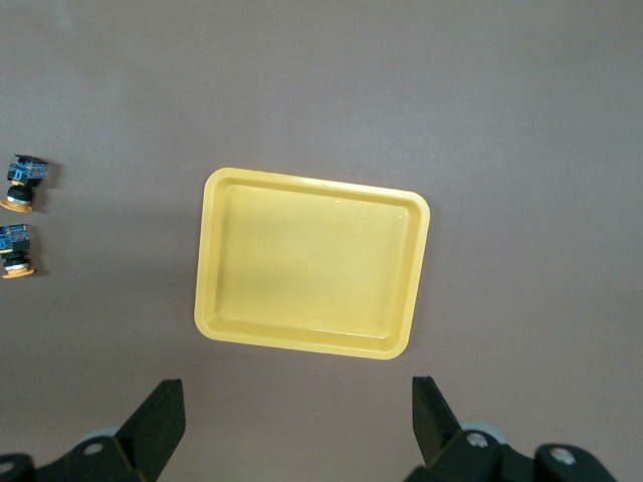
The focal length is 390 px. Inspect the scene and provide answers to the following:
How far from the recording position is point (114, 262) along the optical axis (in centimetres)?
60.9

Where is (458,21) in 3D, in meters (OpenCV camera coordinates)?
(0.194, -0.319, 0.555)

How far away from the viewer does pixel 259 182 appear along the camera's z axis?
0.578 m

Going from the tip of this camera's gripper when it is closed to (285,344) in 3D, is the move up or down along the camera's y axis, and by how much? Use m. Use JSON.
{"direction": "down", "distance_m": 0.099}

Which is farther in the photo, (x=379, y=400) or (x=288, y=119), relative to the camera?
(x=379, y=400)

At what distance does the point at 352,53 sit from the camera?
562 millimetres

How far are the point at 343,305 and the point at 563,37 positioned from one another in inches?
20.19

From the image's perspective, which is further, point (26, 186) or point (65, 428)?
point (65, 428)

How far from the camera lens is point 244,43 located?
559 millimetres

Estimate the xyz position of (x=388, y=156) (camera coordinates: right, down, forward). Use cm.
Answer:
(9.7, -13.0, 58.4)

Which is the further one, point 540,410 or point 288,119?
point 540,410

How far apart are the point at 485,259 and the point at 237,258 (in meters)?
0.389

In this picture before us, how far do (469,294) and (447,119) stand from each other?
273mm

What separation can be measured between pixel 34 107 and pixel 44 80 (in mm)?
43

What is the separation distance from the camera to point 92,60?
56.2 cm

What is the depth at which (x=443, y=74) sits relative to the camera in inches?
22.30

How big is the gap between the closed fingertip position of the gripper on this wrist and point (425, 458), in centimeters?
5.7

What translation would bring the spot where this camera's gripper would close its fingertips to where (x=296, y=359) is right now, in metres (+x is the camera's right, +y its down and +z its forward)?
(-0.033, 0.132, 0.471)

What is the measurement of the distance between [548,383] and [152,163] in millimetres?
728

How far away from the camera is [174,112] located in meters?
0.574

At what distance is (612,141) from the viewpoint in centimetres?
58.1

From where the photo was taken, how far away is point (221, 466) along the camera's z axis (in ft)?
2.179

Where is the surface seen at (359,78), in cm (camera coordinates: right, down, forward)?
(5.2, -24.0, 56.7)

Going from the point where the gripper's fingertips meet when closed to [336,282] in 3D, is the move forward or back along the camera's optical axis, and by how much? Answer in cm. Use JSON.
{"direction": "forward", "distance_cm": 45.2}

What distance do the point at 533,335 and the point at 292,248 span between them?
1.366 ft
